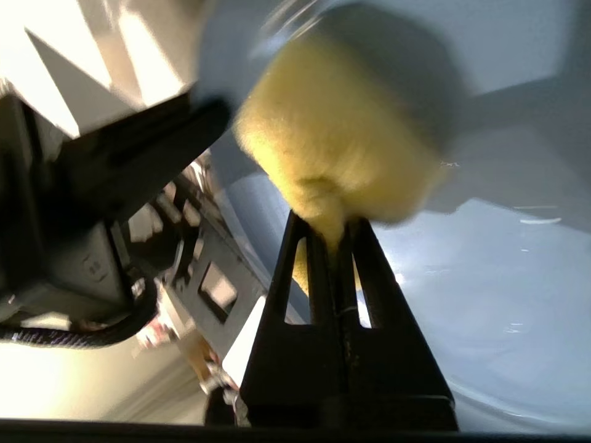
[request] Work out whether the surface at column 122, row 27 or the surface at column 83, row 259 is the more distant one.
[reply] the surface at column 122, row 27
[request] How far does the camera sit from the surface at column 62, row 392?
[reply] roughly 314.0cm
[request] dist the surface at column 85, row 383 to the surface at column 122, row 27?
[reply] roughly 368.9cm
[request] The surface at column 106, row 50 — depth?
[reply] roughly 30.9cm
